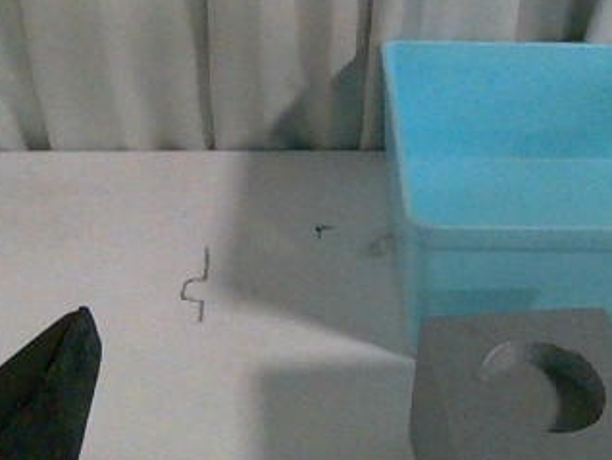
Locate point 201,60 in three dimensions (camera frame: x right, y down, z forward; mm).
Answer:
(-80, -129, 579)

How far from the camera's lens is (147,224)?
0.553 m

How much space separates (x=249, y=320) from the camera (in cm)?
47.4

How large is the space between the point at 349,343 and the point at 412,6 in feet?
0.806

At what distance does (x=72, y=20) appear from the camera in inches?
21.51

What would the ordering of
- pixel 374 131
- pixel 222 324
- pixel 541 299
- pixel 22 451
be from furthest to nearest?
pixel 374 131 → pixel 222 324 → pixel 541 299 → pixel 22 451

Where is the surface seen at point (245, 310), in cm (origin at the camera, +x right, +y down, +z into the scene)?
(-3.7, 4.9, 48.2)

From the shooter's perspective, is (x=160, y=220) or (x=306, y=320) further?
(x=160, y=220)

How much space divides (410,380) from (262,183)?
0.217 metres

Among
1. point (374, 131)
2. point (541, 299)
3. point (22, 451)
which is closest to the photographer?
point (22, 451)

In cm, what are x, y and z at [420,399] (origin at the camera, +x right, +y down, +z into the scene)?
(5.3, 7.8, 36.4)

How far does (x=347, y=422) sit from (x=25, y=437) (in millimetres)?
343

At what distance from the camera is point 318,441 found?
15.87 inches

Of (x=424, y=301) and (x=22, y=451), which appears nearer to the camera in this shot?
(x=22, y=451)

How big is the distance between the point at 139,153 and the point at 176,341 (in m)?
0.218

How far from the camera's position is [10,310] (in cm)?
48.4

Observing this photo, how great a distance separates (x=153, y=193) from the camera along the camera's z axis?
581 mm

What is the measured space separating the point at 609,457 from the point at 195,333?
0.249 m

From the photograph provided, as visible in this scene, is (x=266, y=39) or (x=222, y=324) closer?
(x=222, y=324)

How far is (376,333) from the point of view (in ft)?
1.523

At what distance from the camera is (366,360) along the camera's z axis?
0.448m

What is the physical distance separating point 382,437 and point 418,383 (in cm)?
5.3

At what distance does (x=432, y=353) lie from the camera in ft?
1.123
